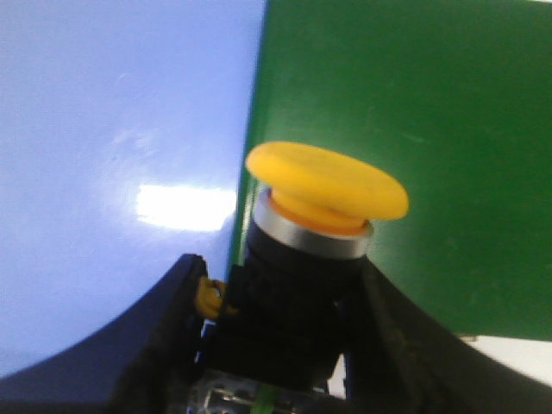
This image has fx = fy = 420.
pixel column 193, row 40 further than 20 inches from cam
no

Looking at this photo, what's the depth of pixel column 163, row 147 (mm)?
252 millimeters

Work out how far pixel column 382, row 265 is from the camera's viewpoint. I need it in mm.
183 millimeters

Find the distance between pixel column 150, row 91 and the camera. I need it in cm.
25.5 centimeters

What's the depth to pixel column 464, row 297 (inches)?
7.2 inches

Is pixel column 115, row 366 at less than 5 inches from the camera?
yes

